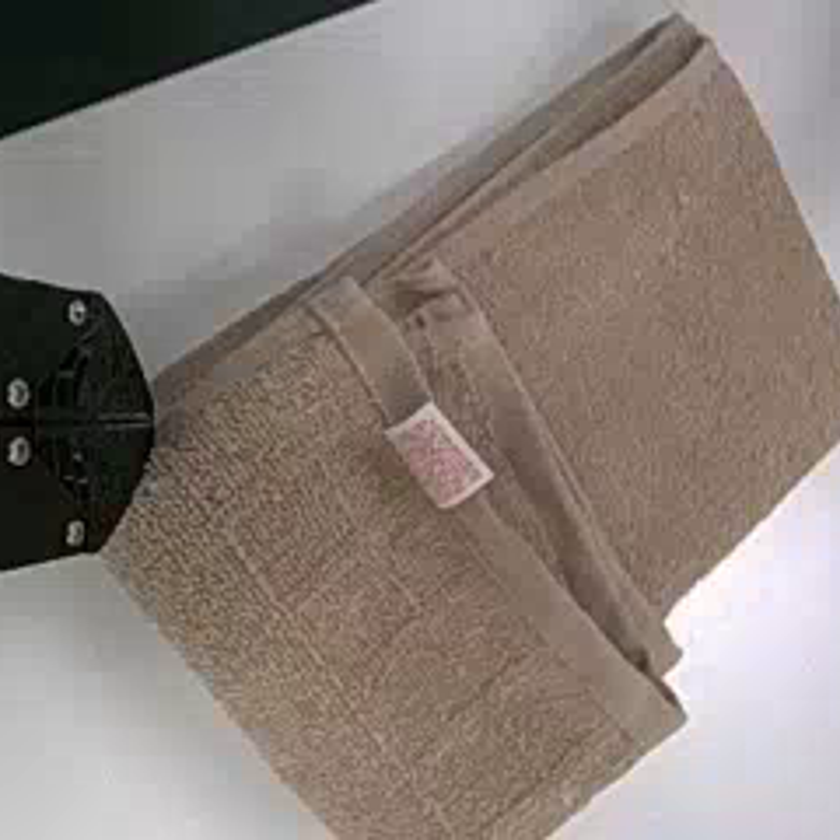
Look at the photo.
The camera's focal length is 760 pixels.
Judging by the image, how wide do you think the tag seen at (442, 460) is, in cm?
1.7 cm.
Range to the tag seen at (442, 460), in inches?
8.6 in.
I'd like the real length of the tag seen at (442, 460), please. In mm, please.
29 mm.
